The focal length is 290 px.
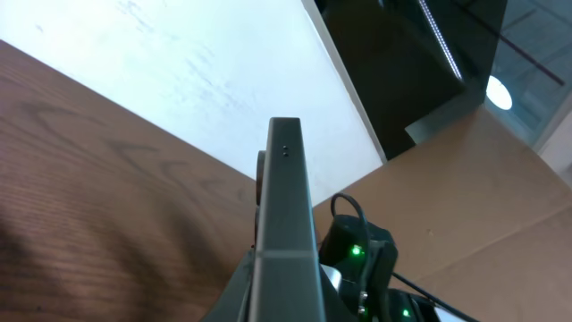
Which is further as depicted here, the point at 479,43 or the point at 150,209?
the point at 479,43

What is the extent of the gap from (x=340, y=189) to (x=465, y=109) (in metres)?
0.567

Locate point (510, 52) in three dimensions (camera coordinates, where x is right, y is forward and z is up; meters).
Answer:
(2.156, 2.785, 1.057)

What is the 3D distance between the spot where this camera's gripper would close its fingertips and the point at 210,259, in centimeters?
43.8

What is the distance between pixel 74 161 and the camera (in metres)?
0.362

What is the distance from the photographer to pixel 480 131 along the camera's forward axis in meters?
1.007

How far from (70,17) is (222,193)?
16.22 inches

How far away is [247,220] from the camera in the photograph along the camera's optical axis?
2.283 feet

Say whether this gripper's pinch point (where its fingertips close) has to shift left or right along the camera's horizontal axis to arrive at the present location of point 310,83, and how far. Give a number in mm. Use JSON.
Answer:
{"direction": "right", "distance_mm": 52}

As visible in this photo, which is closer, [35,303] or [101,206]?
[35,303]

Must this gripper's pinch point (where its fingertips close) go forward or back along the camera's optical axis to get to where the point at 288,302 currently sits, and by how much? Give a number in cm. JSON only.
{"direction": "back", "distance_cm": 3.6}

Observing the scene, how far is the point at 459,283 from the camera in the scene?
2.756ft

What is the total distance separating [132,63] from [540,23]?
3.244 metres

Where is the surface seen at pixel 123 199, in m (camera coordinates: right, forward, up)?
(-0.227, 0.398, -0.053)

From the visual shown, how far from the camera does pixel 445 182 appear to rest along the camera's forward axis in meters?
0.986

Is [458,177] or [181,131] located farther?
[458,177]

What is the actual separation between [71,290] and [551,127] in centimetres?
234.9

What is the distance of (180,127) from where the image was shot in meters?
0.601

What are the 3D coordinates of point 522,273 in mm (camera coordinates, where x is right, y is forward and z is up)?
(640, 786, -306)

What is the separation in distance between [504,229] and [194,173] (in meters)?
0.885

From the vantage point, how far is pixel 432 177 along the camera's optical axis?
1.016 m

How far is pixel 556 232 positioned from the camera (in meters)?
0.791

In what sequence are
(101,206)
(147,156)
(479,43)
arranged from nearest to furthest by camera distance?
(101,206) < (147,156) < (479,43)

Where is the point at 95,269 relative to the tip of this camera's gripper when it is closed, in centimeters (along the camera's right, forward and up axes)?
(-20.8, 21.6, -8.3)

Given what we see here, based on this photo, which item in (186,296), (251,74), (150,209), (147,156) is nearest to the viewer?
(186,296)

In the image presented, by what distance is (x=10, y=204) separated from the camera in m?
0.275

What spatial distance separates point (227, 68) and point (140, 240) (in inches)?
13.02
